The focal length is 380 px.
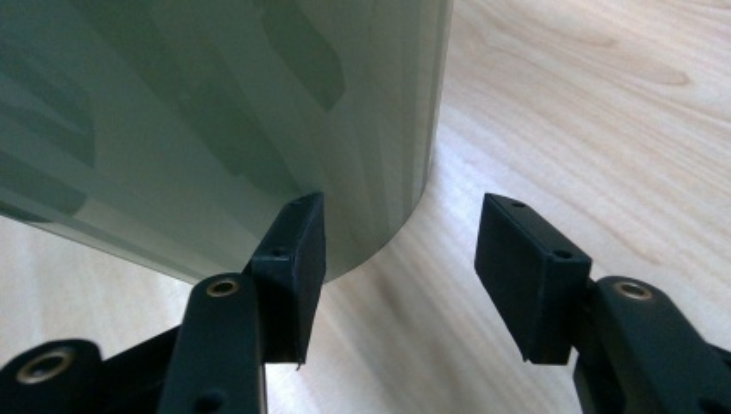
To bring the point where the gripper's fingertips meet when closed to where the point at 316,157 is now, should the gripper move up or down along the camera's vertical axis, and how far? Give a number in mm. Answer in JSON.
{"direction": "up", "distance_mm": 19}

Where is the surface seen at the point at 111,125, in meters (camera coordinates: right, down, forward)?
(-0.050, -0.016, 0.073)

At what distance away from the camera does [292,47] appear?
3.12 inches

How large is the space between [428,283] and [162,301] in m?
0.12

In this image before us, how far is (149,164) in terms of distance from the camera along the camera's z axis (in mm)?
84

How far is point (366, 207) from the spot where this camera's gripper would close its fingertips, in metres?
0.03

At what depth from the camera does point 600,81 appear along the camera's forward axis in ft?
0.65

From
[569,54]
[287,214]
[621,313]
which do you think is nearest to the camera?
[621,313]

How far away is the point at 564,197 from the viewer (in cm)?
16.8

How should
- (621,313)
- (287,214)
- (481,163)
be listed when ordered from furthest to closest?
(481,163), (287,214), (621,313)

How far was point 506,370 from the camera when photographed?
13.8 cm

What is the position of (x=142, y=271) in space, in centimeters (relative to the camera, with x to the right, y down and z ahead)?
(-11.1, 3.2, 18.6)

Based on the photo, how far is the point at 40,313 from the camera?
0.18m

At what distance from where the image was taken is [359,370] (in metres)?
0.15

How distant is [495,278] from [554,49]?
0.588ft

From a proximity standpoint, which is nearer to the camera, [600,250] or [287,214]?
[287,214]

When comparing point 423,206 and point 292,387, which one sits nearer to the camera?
point 292,387

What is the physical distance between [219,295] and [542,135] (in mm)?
175

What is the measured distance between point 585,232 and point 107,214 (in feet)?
0.56

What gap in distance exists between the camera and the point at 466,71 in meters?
0.22

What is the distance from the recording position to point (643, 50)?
7.99 inches

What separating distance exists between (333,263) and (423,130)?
65mm

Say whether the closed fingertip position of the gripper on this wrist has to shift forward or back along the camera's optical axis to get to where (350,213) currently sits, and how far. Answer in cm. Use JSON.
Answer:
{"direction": "forward", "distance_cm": 2.1}

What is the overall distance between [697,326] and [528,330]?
0.347ft

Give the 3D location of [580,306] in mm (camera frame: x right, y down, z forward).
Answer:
(41, 19, 72)

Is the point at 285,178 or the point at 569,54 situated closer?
the point at 285,178

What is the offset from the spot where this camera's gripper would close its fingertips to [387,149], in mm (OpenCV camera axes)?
(-1, -26, 14)
